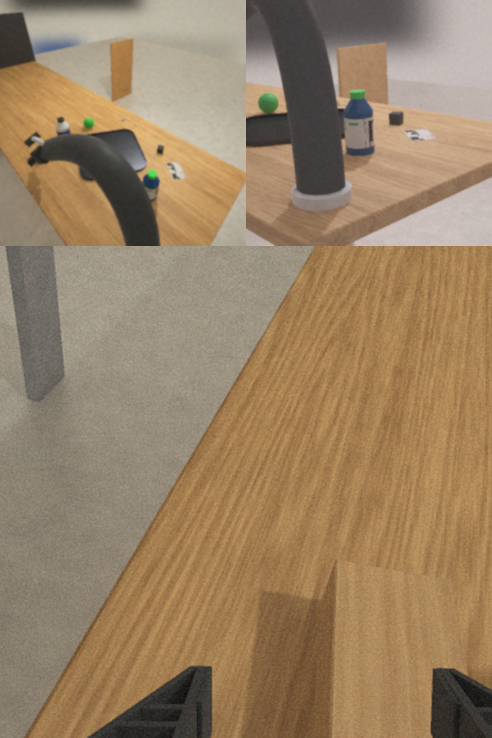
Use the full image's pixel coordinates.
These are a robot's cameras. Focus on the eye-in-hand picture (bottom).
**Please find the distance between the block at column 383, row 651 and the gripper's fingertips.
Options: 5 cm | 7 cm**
7 cm

